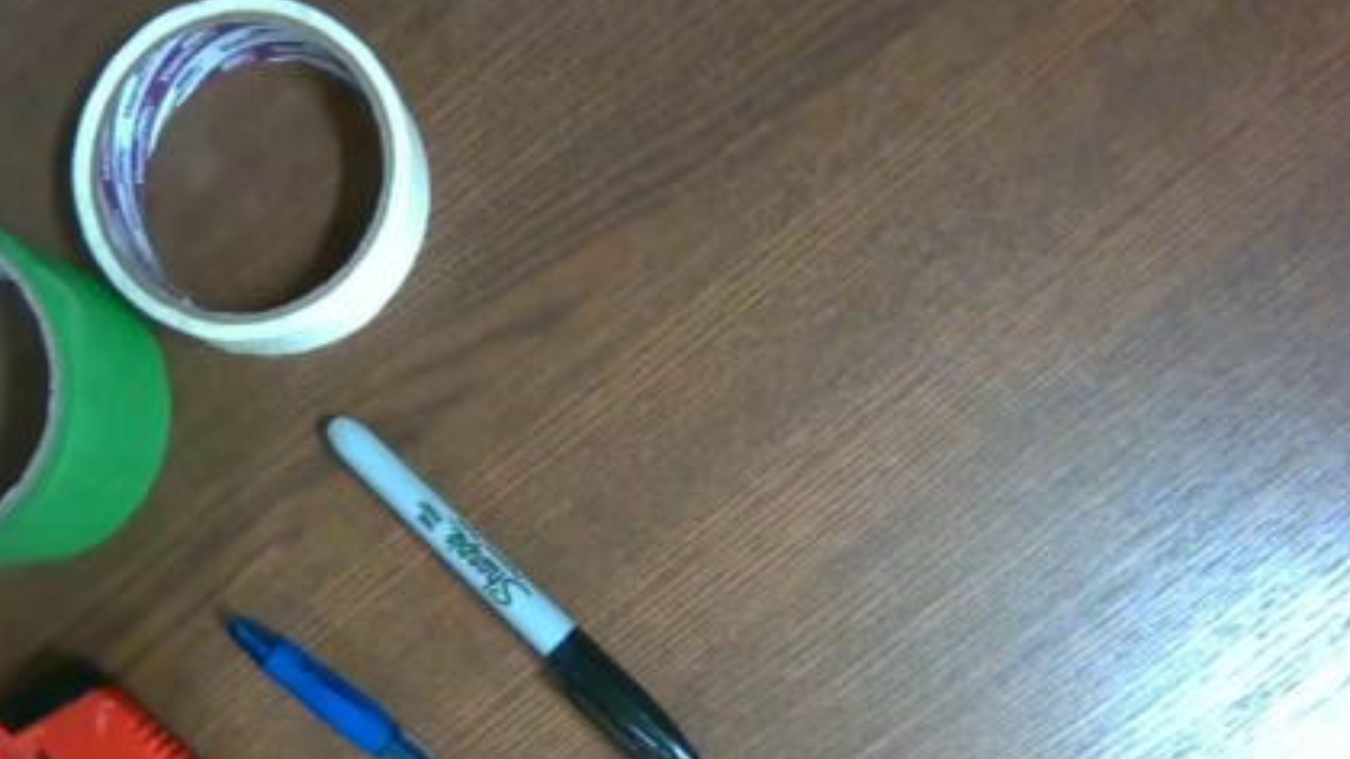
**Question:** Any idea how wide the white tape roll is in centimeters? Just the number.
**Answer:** 9.4

